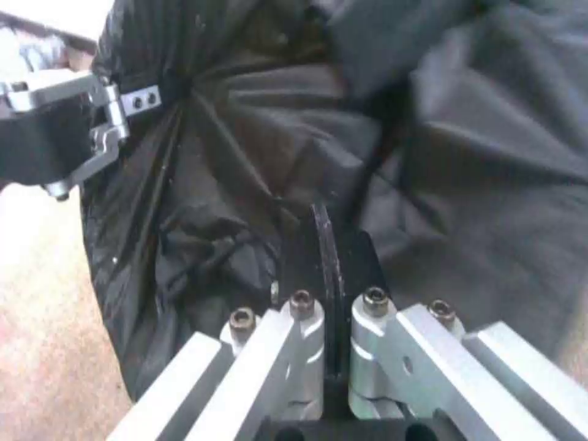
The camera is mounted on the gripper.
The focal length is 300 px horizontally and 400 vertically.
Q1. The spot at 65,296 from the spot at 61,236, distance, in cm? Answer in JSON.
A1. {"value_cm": 13.4}

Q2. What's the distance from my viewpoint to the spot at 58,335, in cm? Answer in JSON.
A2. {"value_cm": 57.9}

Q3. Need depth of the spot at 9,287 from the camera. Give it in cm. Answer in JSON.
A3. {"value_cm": 64.8}

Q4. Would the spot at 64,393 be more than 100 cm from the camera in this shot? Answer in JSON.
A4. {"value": false}

